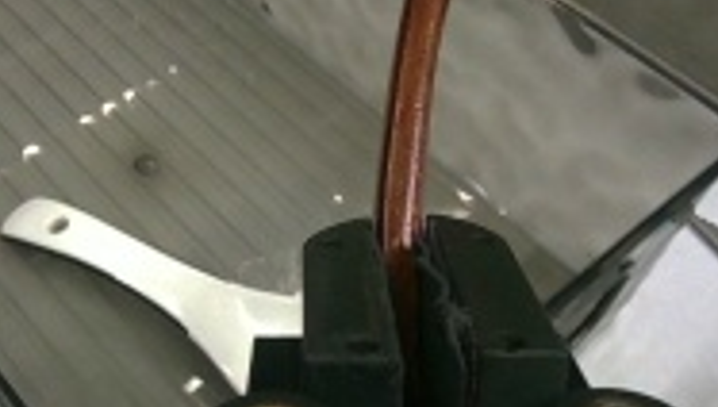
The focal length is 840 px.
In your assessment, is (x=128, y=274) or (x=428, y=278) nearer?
(x=428, y=278)

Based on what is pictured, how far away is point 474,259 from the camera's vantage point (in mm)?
96

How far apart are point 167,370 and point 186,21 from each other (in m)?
0.135

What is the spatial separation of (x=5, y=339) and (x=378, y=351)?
168 mm

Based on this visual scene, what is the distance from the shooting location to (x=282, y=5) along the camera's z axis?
0.292 m

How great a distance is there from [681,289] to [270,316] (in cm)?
12.4

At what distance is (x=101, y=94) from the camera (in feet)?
0.890

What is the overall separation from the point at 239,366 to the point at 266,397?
13.4 cm

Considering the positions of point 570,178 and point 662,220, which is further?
point 570,178

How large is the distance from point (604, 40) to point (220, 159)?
0.119 metres

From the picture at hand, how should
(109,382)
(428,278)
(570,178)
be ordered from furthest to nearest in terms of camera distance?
(570,178), (109,382), (428,278)

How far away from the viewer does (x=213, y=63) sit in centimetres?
28.6

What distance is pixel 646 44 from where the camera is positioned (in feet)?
0.981

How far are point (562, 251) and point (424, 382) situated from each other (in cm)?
16.7

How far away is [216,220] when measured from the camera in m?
0.246

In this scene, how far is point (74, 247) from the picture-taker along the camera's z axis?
0.218 m

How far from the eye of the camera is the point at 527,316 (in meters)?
0.084

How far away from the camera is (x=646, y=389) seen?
229mm

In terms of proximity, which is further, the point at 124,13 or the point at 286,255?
the point at 124,13

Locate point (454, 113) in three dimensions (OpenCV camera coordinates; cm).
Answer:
(2.8, -2.7, 25.5)

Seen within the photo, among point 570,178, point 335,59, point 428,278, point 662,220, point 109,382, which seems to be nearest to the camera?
point 428,278

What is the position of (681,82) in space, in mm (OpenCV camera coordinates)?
(72, -27, 192)

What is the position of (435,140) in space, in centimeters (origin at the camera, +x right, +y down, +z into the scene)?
(2.4, -2.0, 26.9)
